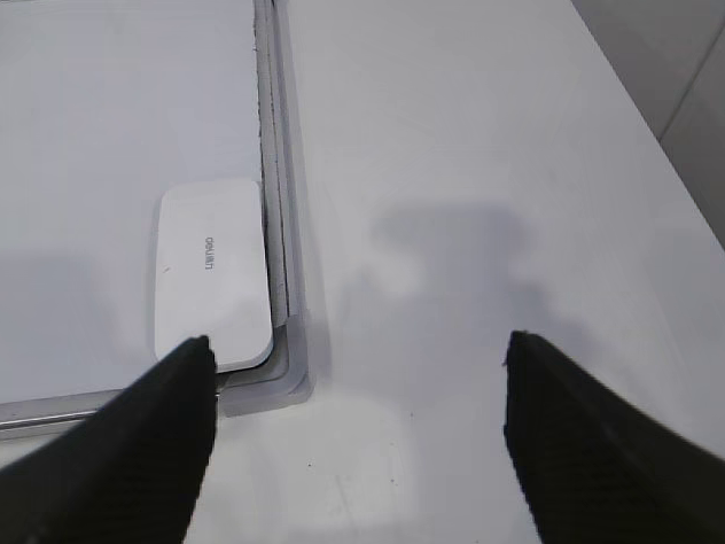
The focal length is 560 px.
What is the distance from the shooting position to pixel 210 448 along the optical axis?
0.391ft

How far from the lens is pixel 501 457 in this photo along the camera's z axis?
0.302 meters

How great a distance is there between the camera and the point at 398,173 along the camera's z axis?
0.416 metres

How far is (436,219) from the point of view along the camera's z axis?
1.283 ft

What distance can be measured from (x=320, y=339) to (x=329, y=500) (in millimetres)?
91

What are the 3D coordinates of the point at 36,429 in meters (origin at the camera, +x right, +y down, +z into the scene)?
(-0.171, 0.083, 0.301)

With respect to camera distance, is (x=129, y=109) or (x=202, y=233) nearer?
(x=202, y=233)

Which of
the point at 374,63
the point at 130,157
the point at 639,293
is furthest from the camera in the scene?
the point at 374,63

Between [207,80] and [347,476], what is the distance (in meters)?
0.339

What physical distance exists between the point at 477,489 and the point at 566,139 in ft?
0.903

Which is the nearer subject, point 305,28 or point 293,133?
point 293,133

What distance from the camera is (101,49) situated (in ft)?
1.619

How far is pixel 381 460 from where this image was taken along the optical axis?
30.1 cm

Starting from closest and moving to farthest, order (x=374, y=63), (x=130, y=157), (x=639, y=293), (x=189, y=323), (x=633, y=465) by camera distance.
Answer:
(x=633, y=465) → (x=189, y=323) → (x=639, y=293) → (x=130, y=157) → (x=374, y=63)

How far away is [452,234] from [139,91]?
28.5 cm

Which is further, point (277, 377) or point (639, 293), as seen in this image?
point (639, 293)

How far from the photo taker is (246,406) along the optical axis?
306 mm

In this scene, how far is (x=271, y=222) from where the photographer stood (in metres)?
0.380

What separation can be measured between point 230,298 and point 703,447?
266mm

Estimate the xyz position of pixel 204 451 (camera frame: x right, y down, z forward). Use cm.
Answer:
(-3.1, 3.6, 11.4)

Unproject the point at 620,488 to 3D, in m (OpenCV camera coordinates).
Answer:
(0.033, 0.028, 0.074)

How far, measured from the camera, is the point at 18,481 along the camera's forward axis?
2.79 inches

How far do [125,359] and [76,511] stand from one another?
28.0 cm
